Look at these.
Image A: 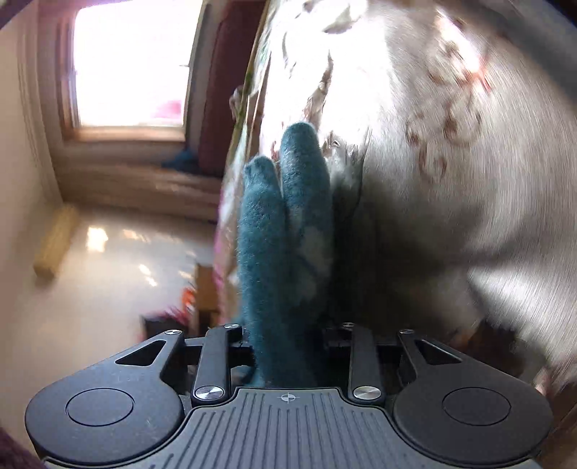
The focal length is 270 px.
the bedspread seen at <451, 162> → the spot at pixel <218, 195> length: 8.1 ft.
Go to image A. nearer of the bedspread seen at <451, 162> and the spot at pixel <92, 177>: The bedspread seen at <451, 162>.
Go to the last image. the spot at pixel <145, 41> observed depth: 4.8 ft.
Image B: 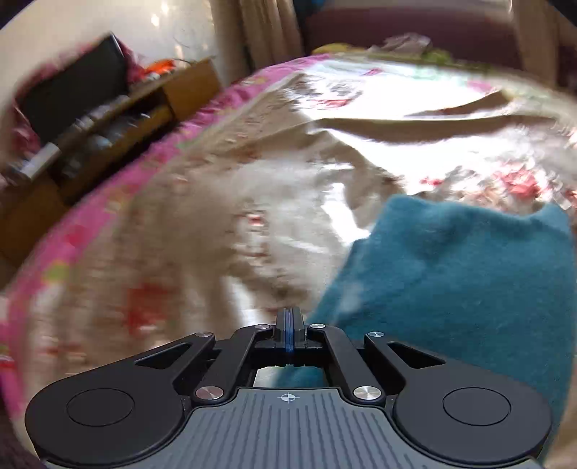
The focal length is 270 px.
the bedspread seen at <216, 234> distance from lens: 1.0 ft.
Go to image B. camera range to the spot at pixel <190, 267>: 1.0 ft.
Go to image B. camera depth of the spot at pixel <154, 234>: 1.2 ft.
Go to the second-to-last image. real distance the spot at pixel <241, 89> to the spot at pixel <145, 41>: 3.7 ft.
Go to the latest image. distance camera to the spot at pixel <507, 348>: 0.4 ft.
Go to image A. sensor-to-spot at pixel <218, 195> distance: 7.8 ft.
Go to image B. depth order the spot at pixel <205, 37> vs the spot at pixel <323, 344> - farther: The spot at pixel <205, 37>.
